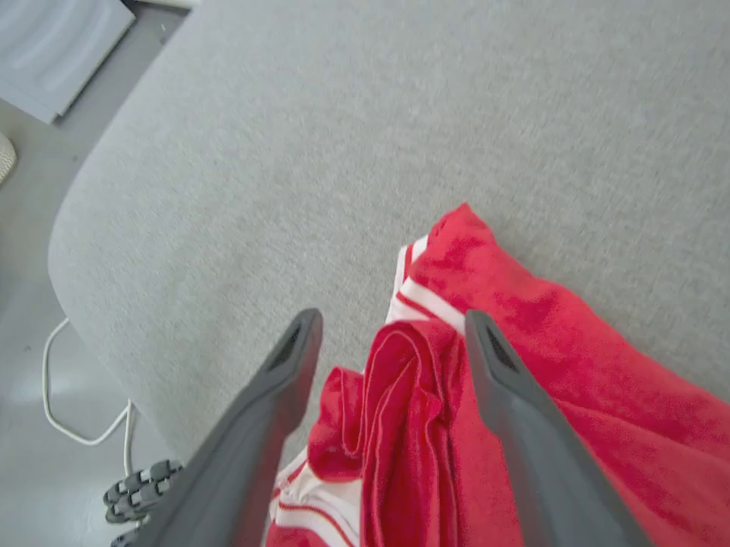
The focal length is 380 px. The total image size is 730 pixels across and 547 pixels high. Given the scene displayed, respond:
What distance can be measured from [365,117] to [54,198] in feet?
4.546

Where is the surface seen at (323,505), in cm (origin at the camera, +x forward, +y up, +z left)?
(18.1, -11.1, 2.0)

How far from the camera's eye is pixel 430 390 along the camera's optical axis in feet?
0.485

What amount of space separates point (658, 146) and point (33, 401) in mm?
1314

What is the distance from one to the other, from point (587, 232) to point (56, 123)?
5.852ft

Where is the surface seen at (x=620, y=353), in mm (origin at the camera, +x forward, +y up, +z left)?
(134, -30, -96)

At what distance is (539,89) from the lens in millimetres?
198

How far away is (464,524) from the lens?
127 millimetres

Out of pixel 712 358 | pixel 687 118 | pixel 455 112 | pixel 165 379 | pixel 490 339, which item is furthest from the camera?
pixel 165 379

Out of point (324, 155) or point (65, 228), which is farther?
point (65, 228)

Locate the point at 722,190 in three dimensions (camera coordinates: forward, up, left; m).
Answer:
(0.147, 0.036, -0.153)

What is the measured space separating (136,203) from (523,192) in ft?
1.022

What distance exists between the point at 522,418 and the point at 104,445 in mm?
1009

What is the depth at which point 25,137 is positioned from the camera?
146.6 cm

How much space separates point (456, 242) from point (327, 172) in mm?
110

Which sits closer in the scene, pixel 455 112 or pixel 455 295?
pixel 455 295

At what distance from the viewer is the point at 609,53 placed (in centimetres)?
18.9

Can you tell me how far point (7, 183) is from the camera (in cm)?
141.4

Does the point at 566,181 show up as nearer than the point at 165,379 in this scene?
Yes

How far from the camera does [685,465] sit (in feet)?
0.374

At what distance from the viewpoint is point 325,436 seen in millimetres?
152

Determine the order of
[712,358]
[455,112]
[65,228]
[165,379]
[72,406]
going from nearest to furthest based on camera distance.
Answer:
[712,358]
[455,112]
[165,379]
[65,228]
[72,406]

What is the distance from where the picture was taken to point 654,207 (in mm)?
155
